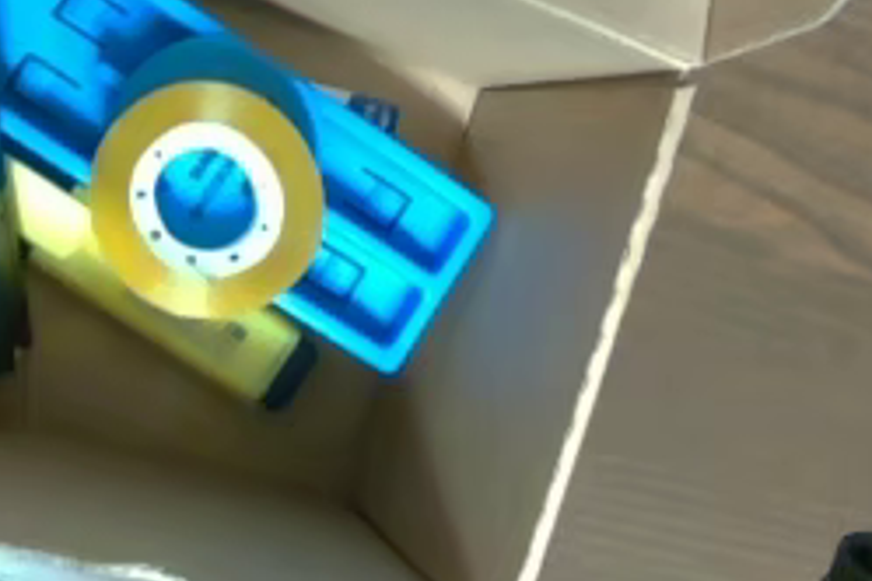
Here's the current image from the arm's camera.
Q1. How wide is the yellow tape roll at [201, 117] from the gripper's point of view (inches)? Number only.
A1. 2.1

